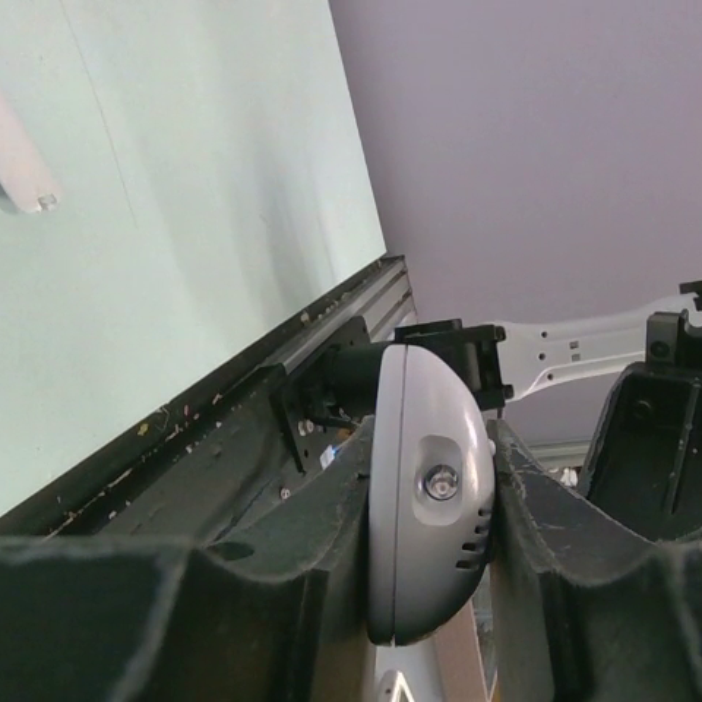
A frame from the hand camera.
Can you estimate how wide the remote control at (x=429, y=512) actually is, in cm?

1.9cm

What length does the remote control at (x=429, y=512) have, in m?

0.045m

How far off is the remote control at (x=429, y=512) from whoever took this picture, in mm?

96mm

